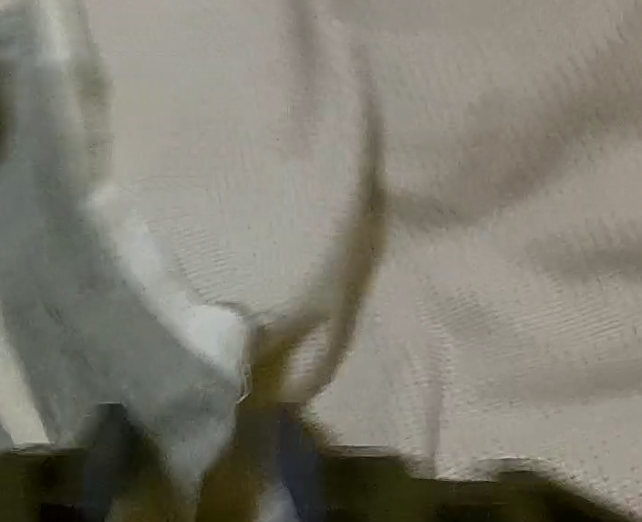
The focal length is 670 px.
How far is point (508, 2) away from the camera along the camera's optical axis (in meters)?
0.163

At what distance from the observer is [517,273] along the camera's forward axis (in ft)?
0.527

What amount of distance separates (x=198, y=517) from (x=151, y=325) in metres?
0.048

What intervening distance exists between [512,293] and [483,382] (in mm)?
22

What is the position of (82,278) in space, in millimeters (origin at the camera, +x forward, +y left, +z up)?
(165, 61, -5)

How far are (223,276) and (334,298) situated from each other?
0.092ft

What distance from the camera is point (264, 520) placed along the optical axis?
0.151 metres

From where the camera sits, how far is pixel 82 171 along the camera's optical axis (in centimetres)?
17.4

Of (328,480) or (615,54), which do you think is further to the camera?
(615,54)

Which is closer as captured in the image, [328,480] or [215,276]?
[328,480]

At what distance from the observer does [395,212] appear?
171 mm

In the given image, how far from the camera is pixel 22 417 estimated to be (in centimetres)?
16.0

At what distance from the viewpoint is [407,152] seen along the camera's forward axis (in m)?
0.171

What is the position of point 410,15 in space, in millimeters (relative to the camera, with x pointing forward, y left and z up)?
(172, -26, 65)

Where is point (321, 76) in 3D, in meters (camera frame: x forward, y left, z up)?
(0.176, -0.001, 0.049)

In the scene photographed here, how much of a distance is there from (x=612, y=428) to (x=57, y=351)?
138 millimetres

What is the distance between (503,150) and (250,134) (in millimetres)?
66

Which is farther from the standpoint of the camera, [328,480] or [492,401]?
[492,401]

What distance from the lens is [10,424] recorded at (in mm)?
159

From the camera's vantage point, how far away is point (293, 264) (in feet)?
0.549
